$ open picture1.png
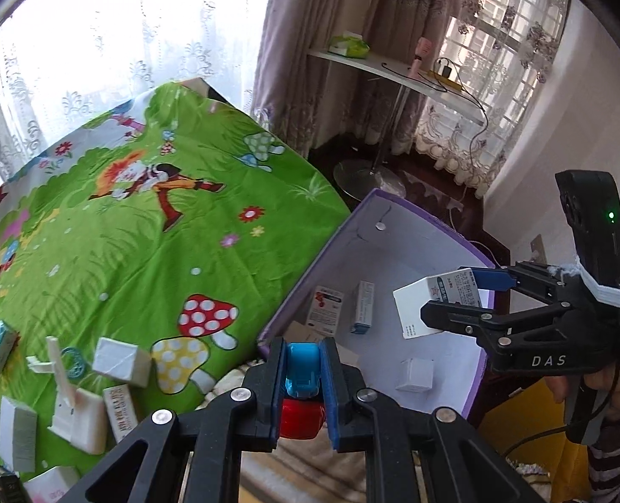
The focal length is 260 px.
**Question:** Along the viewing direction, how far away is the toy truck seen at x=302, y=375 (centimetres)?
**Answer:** Roughly 10.7 cm.

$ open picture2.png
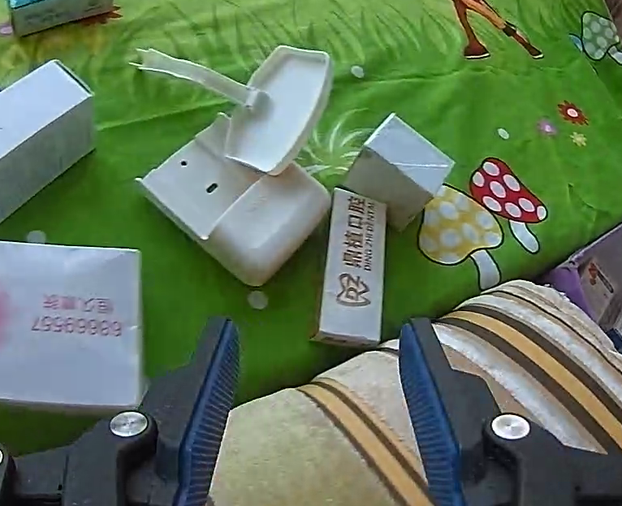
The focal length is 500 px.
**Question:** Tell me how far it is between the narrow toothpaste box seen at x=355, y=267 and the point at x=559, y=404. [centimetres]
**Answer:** Roughly 11.6 cm.

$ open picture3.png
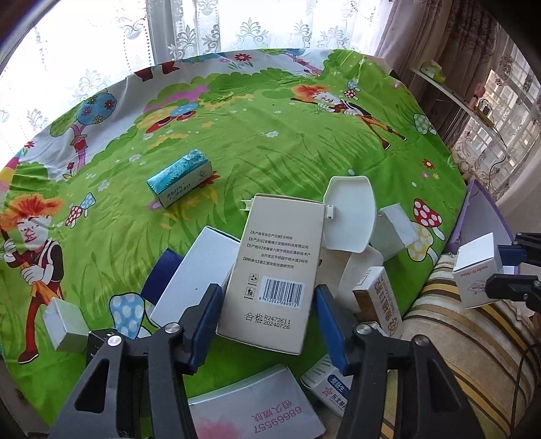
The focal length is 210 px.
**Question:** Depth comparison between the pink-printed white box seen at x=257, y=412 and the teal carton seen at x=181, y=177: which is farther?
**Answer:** The teal carton.

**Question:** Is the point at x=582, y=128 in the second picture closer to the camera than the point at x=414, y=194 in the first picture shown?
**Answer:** Yes.

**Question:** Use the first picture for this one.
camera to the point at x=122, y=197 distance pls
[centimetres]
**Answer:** Roughly 33.1 cm.

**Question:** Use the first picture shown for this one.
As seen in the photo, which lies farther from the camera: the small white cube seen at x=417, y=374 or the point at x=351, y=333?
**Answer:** The point at x=351, y=333.

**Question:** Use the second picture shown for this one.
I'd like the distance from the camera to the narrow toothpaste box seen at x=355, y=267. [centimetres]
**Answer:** Roughly 24.4 cm.

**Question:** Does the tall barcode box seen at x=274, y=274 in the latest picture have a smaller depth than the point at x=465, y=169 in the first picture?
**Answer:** Yes.

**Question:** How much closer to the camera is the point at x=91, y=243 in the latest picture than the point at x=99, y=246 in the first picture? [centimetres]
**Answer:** 8.8 cm.

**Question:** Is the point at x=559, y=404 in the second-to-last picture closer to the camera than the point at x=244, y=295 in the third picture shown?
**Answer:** No.

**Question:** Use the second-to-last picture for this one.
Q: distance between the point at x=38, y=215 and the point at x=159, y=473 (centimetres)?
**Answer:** Roughly 19.2 cm.

